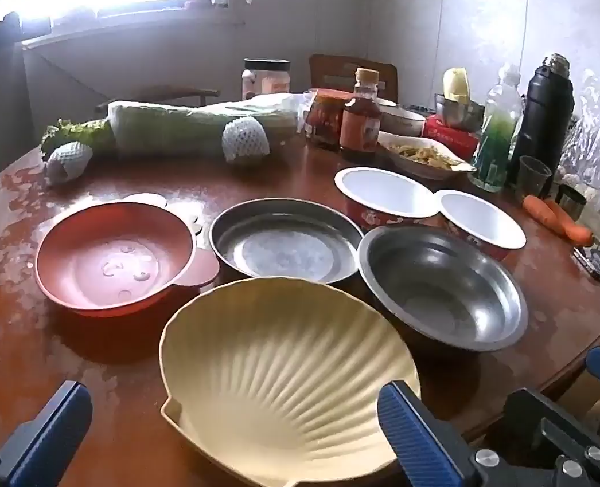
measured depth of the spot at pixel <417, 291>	29.3 centimetres.
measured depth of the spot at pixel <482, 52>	99.1 centimetres.
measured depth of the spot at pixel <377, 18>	139.2 centimetres.
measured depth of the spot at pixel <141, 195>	38.6 centimetres.
